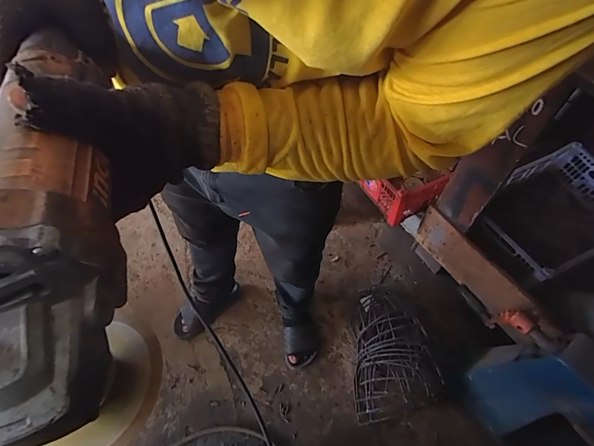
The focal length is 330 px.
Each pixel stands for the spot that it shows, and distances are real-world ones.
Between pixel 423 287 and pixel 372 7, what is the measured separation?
1095 millimetres

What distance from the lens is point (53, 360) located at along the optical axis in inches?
5.10

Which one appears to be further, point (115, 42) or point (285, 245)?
point (285, 245)

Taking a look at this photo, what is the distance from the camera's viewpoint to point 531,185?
1088 mm

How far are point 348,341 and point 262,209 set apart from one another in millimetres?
695

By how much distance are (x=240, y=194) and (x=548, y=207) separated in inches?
40.58

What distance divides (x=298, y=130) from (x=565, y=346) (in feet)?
2.38

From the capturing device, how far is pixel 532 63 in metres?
0.19

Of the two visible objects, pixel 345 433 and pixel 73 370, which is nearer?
pixel 73 370

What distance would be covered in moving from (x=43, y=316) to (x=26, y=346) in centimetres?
1.2

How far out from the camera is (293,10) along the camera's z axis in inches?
7.19

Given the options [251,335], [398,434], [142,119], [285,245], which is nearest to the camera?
[142,119]

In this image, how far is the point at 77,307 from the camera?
140 millimetres

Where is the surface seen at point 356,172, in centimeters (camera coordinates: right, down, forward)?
(5.3, -4.5, 29.0)

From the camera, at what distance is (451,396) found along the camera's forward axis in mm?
927

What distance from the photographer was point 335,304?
1.13 m

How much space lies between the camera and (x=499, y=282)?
0.87 m

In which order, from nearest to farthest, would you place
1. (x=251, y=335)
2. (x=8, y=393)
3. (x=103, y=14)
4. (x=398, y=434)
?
(x=8, y=393) < (x=103, y=14) < (x=398, y=434) < (x=251, y=335)

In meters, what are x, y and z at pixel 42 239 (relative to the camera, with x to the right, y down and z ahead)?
(-0.100, 0.006, 0.129)

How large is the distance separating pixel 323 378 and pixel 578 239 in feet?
2.78

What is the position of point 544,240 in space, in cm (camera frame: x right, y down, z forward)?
(71.7, 4.9, 94.8)

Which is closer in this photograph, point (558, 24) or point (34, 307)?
point (34, 307)

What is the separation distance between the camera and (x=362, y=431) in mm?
938
